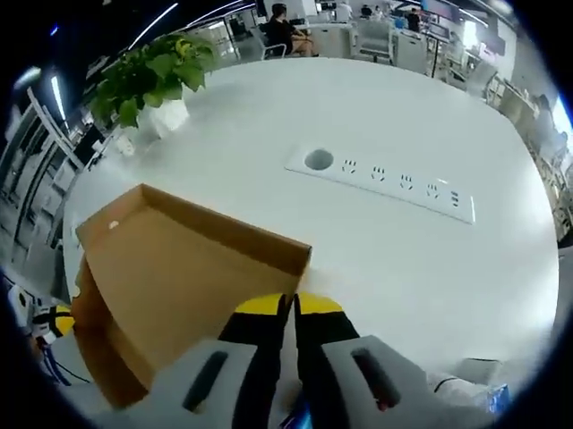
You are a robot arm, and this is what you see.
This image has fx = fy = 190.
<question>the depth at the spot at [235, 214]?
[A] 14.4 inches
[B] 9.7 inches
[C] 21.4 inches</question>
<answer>B</answer>
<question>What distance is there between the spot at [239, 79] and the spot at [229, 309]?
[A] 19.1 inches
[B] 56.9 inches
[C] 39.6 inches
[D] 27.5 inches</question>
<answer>D</answer>
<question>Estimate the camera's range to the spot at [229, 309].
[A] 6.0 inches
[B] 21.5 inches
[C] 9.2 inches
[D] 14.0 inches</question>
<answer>A</answer>
